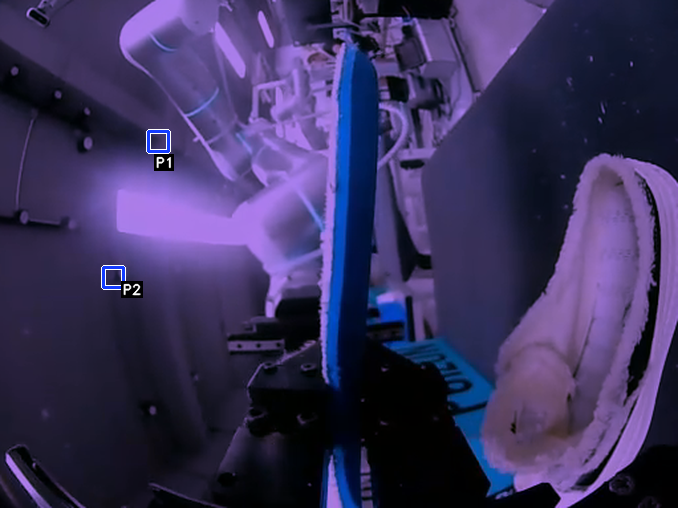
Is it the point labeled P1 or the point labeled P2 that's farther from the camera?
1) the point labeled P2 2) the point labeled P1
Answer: 2
